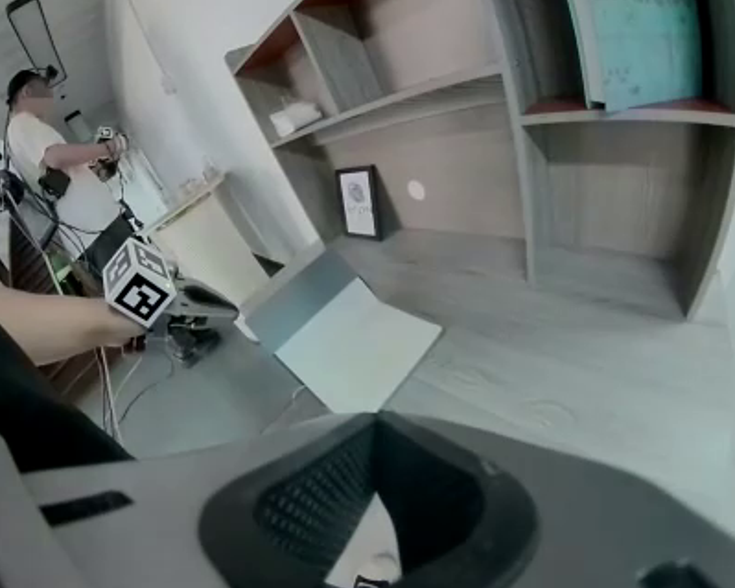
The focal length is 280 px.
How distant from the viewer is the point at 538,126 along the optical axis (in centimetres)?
32.3

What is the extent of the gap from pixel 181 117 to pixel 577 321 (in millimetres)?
2000

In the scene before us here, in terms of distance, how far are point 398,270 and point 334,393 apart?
0.308 metres

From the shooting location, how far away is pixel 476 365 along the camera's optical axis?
14.78 inches

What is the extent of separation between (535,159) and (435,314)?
29.4cm

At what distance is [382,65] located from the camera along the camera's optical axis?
1.463 feet

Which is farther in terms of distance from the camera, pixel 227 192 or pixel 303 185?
pixel 227 192

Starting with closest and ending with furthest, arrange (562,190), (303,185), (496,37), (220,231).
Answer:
(496,37) < (562,190) < (303,185) < (220,231)

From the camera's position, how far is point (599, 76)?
0.571 ft

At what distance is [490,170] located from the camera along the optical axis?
0.471 meters

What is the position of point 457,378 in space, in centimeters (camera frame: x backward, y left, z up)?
(-37.3, -12.6, -12.0)

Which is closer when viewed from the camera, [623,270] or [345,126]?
[623,270]

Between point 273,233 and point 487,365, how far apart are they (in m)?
1.385

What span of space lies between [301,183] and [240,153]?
0.601 metres

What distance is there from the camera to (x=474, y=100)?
386 millimetres

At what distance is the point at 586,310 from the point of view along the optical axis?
35.2cm

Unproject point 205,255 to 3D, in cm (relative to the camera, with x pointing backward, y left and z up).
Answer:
(-108.4, 68.9, 15.7)

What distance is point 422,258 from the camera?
2.017ft

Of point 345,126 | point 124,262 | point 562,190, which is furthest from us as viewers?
point 345,126

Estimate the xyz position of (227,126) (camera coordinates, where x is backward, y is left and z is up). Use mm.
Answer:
(-1016, 613, 715)

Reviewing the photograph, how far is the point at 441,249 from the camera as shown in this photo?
0.611 m

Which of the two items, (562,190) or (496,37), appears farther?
(562,190)

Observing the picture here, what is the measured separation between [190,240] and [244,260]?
0.855ft
